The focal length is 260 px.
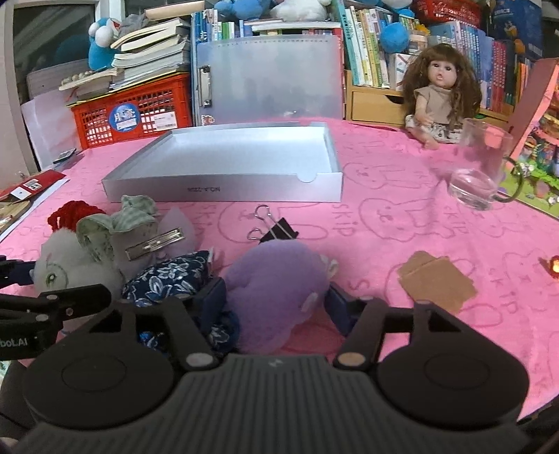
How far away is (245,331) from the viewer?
0.117 metres

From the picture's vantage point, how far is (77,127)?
564 millimetres

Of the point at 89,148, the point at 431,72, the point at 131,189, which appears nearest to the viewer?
the point at 131,189

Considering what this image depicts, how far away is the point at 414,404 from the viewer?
0.038m

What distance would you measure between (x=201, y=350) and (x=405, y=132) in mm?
584

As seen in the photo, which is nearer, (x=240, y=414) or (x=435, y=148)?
(x=240, y=414)

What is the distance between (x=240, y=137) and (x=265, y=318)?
401 mm

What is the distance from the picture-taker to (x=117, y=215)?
0.180 metres

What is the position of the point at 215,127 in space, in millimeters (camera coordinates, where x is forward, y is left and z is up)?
(460, 118, 181)

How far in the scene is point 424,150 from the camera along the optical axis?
41.8 cm

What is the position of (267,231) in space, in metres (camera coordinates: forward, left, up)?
(0.241, 0.009, -0.008)

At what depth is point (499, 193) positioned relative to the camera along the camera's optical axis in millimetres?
247

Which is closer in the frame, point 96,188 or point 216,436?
point 216,436

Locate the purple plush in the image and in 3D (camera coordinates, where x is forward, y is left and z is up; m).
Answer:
(276,279), at (0.126, 0.000, -0.028)

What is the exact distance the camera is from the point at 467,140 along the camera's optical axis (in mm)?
259

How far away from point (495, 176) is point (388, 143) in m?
0.222

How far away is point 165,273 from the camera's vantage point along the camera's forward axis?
0.507 ft

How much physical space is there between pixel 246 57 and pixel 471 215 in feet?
1.742
